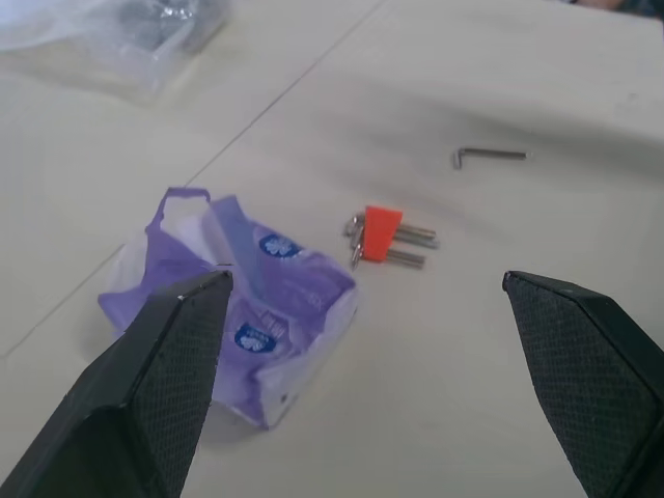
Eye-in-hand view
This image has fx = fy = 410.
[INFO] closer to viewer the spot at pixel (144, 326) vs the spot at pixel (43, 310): spot at pixel (144, 326)
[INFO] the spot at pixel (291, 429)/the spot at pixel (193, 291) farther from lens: spot at pixel (291, 429)
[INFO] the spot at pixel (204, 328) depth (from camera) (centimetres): 8.3
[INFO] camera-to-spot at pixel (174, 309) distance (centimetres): 7.2
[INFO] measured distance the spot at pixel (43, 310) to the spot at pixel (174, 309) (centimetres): 25.2
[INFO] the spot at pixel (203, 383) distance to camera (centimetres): 8.1
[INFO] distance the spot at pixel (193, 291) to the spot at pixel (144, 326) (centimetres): 1.3
